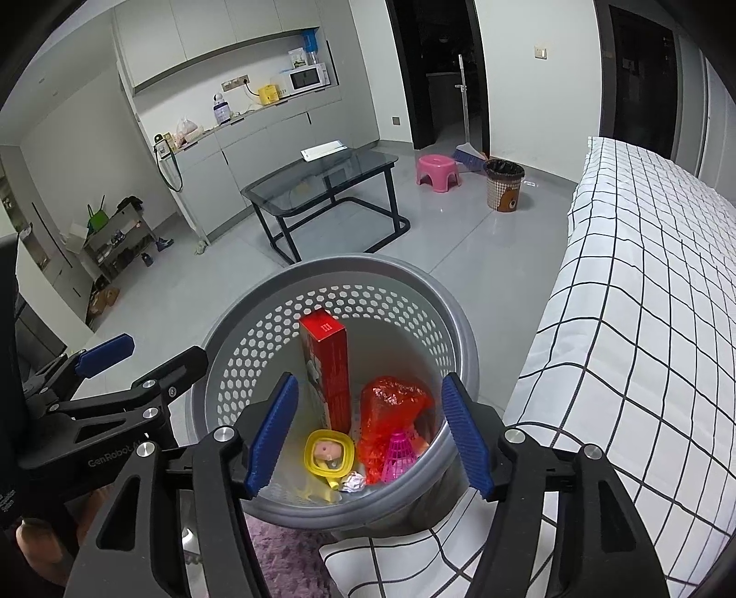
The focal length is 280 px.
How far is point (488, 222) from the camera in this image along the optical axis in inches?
58.17

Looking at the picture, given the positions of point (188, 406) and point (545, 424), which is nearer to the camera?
point (545, 424)

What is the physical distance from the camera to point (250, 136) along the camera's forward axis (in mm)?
1759

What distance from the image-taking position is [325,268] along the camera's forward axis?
31.1 cm

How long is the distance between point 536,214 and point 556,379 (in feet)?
5.677

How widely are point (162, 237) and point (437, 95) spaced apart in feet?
11.089

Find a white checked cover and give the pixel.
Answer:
(644, 298)

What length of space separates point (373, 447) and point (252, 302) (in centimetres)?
24.3

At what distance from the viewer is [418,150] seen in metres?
2.427

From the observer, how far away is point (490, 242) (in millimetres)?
1363

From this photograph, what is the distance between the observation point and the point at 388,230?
156.8cm

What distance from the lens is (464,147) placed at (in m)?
1.793

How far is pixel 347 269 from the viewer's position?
30.7cm

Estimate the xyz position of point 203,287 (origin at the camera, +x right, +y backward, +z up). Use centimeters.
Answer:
(-109.6, -162.4, 17.5)

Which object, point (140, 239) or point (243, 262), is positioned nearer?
point (243, 262)

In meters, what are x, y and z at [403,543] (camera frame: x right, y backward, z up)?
(0.023, -0.149, -0.161)

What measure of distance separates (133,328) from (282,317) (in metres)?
2.060

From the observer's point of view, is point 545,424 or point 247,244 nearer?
point 545,424
